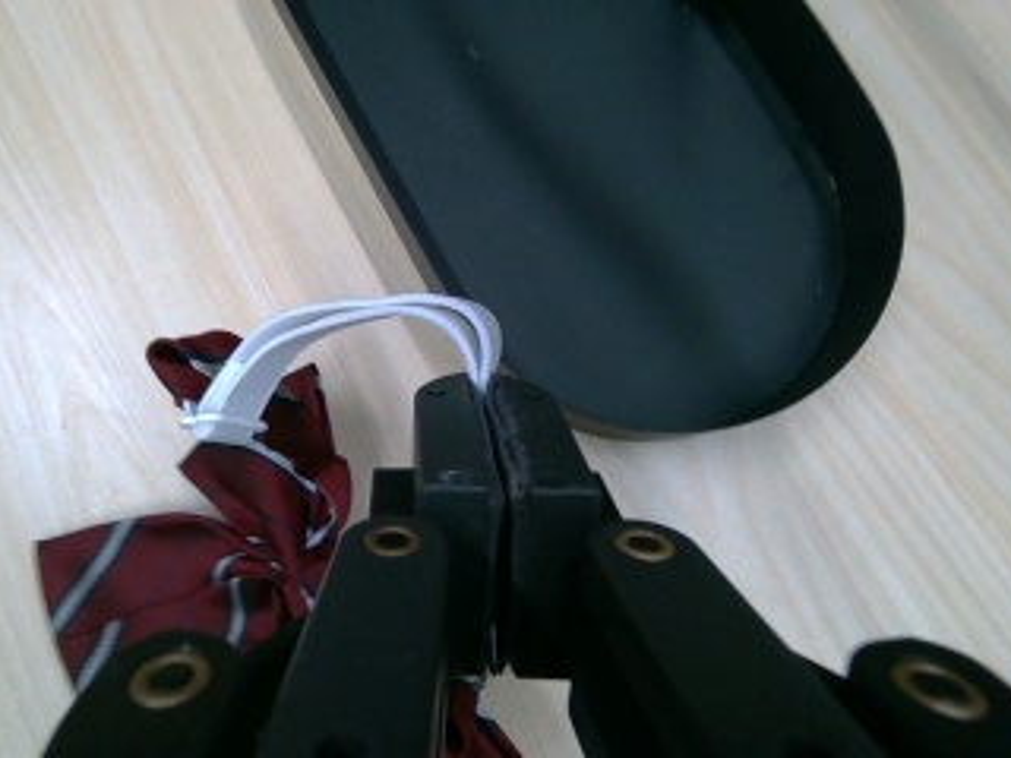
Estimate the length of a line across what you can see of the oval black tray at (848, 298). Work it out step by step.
Actual size ≈ 16.4 cm
Edge pixels: (405, 217), (902, 217)
Apparent size = 902 − 405 = 497 px
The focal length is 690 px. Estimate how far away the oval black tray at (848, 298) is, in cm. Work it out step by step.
Distance from the camera = focal length × actual size / apparent size = 690 × 16.4 / 497 = 22.8 cm
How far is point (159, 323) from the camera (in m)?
0.239
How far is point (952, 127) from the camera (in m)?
0.257
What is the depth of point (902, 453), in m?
0.235
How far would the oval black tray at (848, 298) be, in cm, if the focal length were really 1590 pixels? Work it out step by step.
Distance from the camera = focal length × actual size / apparent size = 1590 × 16.4 / 497 = 52.5 cm
